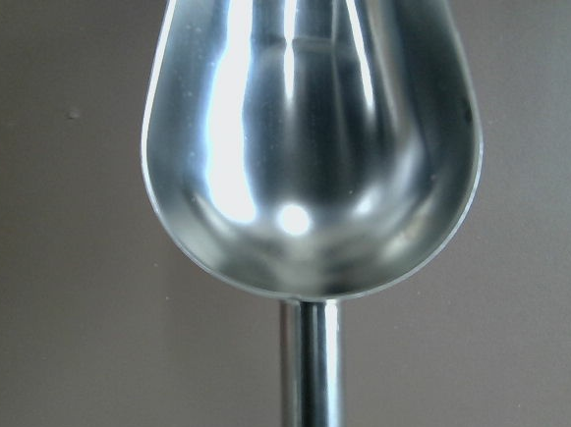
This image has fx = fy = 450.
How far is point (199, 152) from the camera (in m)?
0.13
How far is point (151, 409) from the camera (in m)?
0.28
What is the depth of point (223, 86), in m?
0.14
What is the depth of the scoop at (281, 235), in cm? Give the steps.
Real size ≈ 8.3 cm
Opposite edges: (170, 235), (452, 235)
Size in the image = 452 − 170 = 282 px
Distance from the camera = focal length × real size ÷ size in the image = 450 × 8.3 ÷ 282 = 13.2 cm
